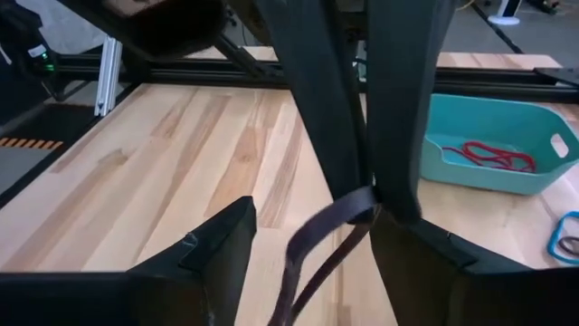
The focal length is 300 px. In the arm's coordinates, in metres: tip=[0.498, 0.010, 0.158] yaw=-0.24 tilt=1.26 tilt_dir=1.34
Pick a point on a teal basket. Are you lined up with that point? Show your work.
Teal basket: at (516, 126)
Spot straight below the gripper: below the picture
Error right in the picture: about 0.259 m
Error up in the picture: about 0.229 m
Picture right, in the arm's axes = (cos(yaw), sin(yaw)) = (cos(-0.24), sin(-0.24)) = (0.971, -0.238)
Picture up, in the arm's axes = (-sin(yaw), cos(yaw)) = (0.238, 0.971)
Move = error right * picture right + error up * picture up = 0.259 * (0.971, -0.238) + 0.229 * (0.238, 0.971) = (0.306, 0.161) m
Target = tip + move = (0.498, 0.010) + (0.306, 0.161) = (0.804, 0.171) m
Length of the move = sqrt(0.306^2 + 0.161^2) = 0.346 m
Lined up (within 0.02 m)? 0.346 >= 0.02, so no
